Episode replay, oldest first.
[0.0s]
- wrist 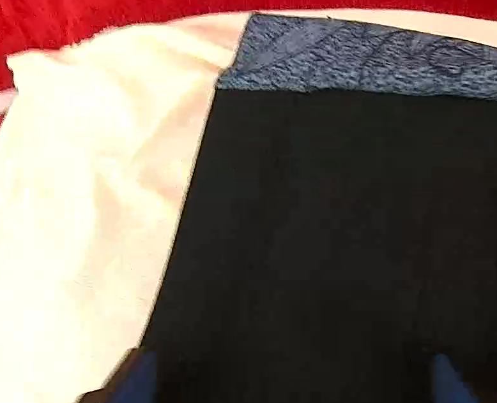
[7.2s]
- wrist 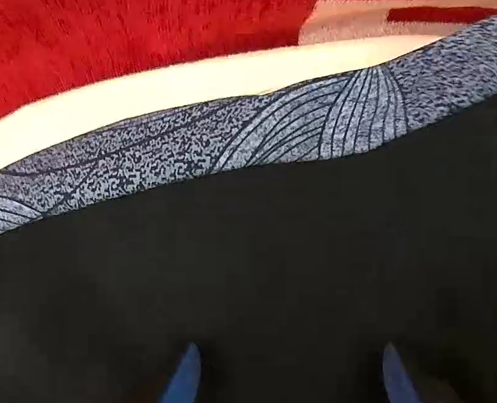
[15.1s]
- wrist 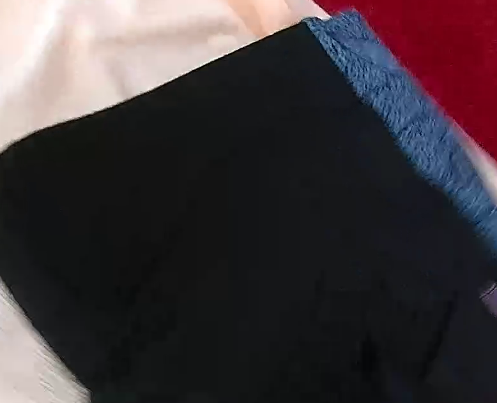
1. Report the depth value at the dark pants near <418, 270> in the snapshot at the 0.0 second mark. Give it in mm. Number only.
102
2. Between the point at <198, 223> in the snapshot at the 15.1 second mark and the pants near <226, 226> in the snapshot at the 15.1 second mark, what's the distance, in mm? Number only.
11
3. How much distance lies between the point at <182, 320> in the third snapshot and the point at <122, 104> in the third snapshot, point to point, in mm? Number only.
88
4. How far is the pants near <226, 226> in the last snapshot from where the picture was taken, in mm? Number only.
144
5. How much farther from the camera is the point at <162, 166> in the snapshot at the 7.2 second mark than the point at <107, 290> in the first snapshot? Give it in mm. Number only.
25
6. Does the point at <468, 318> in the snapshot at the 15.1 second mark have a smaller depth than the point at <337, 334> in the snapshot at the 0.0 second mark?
Nope.
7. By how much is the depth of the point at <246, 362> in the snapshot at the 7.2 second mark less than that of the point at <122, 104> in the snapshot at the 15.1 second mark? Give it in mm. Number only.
21
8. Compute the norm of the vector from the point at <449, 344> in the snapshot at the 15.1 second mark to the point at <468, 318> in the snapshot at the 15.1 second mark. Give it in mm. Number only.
18
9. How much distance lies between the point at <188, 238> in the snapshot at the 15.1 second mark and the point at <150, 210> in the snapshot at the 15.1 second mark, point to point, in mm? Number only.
17
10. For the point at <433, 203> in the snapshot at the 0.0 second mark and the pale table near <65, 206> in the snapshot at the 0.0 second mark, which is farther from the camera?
pale table near <65, 206> in the snapshot at the 0.0 second mark
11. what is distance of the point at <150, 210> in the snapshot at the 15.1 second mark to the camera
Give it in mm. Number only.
140
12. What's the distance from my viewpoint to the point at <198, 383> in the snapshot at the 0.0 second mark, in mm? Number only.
108
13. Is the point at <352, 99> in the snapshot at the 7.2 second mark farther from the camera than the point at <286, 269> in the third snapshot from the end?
Yep.
